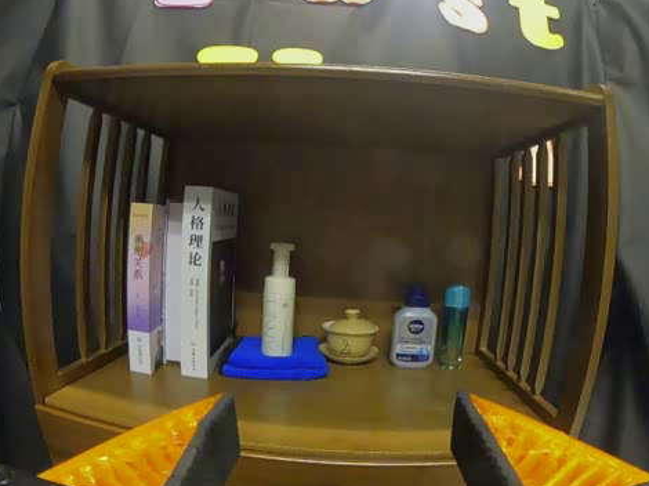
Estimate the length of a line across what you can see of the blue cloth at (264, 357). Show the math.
True span ≈ 11.8 cm
Endpoints: (229, 357), (322, 357)
Span in pixels = 322 - 229 = 93 px
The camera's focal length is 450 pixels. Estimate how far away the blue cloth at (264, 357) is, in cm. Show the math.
Distance = focal length · true span / span in pixels = 450 · 11.8 / 93 = 57.1 cm
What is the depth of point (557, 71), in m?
1.299
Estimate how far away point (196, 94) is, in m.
0.422
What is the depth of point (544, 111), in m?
0.410
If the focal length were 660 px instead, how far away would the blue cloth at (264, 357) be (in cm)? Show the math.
Distance = focal length · true span / span in pixels = 660 · 11.8 / 93 = 83.7 cm
